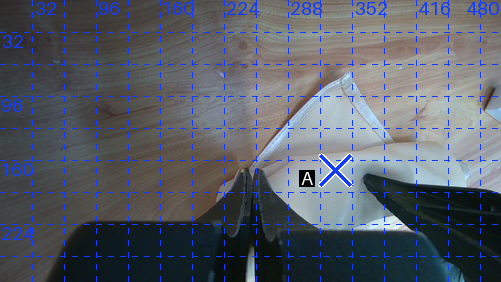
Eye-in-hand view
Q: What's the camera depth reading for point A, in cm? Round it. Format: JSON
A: {"result_cm": 18}
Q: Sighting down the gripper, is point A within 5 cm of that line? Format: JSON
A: {"result": false}
